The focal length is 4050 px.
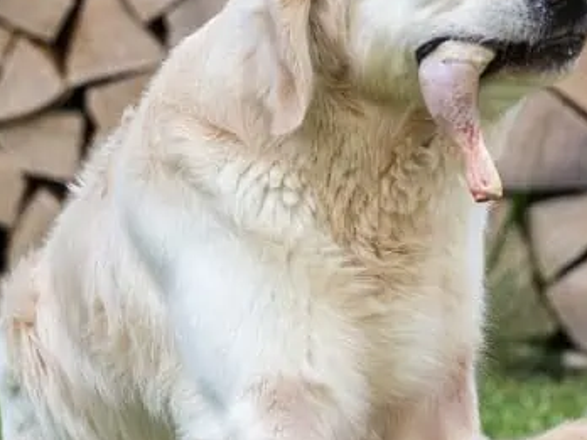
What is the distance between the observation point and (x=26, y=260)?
872 cm

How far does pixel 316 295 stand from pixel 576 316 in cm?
634

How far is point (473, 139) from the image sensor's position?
256 inches

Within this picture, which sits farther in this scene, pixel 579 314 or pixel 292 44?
pixel 579 314

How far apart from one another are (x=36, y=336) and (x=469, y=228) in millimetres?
1616

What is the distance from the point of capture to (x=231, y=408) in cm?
673

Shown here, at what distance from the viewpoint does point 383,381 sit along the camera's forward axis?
270 inches

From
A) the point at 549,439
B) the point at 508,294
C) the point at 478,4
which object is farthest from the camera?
the point at 508,294

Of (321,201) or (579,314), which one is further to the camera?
(579,314)

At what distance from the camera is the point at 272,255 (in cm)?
681

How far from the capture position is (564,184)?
13.1 metres

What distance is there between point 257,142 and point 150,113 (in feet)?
1.71

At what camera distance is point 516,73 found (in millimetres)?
6537

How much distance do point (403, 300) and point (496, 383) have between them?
5869 millimetres

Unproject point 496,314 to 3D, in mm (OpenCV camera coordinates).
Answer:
(650, 302, 12958)

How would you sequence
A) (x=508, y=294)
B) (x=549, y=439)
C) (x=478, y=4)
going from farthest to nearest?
1. (x=508, y=294)
2. (x=549, y=439)
3. (x=478, y=4)

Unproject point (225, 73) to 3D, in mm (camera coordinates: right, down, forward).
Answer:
(-119, -255, 7059)

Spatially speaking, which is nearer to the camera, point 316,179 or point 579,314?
point 316,179

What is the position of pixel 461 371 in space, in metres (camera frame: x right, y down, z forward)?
(0.29, 0.26, 7.05)

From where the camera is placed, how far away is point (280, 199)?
685 centimetres

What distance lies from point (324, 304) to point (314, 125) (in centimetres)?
33

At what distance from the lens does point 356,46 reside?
6765 mm

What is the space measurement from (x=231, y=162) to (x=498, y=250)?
20.1ft
